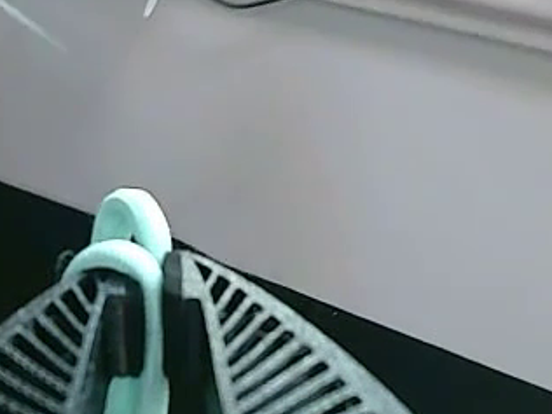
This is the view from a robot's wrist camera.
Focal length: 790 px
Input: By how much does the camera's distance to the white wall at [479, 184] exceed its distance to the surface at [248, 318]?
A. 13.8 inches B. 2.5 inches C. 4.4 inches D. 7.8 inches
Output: A.
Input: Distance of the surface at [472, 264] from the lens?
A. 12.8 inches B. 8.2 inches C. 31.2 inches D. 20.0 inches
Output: D.
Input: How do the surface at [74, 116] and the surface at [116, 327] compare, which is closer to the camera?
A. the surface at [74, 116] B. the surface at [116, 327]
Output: B.
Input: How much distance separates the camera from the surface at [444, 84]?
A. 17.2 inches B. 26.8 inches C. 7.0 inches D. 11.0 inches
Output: A.
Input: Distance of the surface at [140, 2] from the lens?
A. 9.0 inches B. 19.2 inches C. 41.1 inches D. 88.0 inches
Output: B.
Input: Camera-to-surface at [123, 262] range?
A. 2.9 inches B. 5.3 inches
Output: B.
